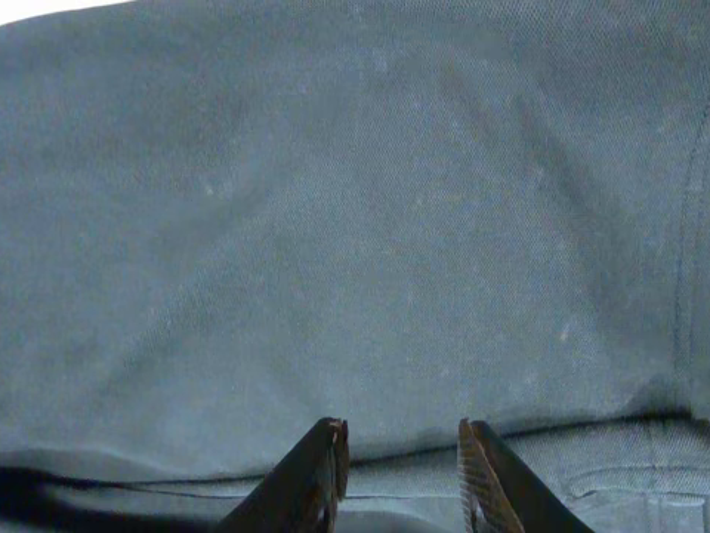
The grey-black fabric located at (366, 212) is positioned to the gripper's left.
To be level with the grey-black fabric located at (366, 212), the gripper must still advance 108 mm.
